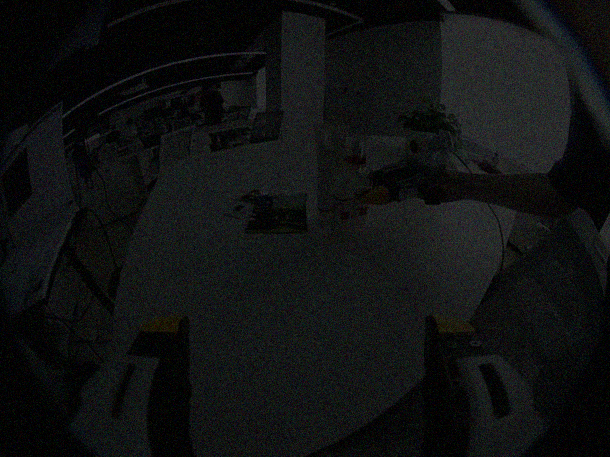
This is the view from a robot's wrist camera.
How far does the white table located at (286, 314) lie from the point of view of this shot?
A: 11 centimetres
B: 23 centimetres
B
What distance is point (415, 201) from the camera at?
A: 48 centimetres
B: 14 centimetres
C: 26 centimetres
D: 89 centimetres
A
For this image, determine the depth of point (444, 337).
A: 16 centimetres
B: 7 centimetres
B
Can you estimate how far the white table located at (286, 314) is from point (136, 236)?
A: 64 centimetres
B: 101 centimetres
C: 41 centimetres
C
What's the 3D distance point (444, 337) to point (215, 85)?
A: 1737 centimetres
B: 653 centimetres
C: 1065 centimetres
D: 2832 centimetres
B
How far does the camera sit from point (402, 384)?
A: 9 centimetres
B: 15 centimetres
B
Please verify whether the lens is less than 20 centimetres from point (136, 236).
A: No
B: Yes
A
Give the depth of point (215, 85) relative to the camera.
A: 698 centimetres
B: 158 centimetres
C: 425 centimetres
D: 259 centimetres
C
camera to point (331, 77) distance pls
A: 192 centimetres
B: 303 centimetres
B
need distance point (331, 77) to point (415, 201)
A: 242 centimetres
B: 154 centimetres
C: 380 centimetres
C
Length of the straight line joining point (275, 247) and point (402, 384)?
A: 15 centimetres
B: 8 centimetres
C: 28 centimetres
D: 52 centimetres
C
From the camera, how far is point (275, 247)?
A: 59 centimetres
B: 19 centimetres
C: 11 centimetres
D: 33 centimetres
D
